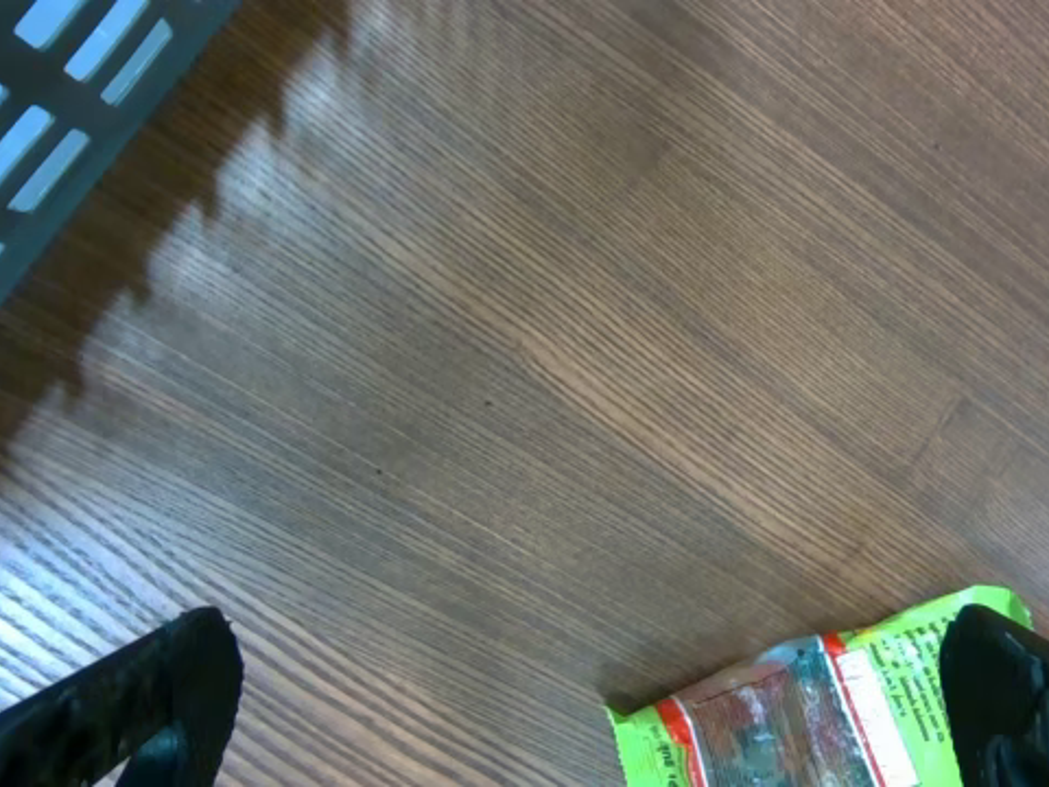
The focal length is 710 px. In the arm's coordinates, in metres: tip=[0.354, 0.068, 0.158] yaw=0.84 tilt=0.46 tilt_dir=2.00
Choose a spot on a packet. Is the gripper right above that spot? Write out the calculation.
Packet: pixel (822, 713)
Going straight down, the gripper lands at: (501, 470)
Gap right in the picture ≈ 0.120 m
Gap up in the picture ≈ -0.092 m
Picture right, in the arm's axes = (cos(yaw), sin(yaw)) = (cos(0.84), sin(0.84)) = (0.667, 0.745)
Picture up, in the arm's axes = (-sin(yaw), cos(yaw)) = (-0.745, 0.667)
Move = gap right × picture right + gap up × picture up = 0.120 × (0.667, 0.745) + (-0.092) × (-0.745, 0.667) = (0.149, 0.028) m
Target = tip + move = (0.354, 0.068) + (0.149, 0.028) = (0.503, 0.096) m
Length of the move = √(0.149² + 0.028²) = 0.152 m
Lined up (within 0.02 m)? 0.152 ≥ 0.02, so no
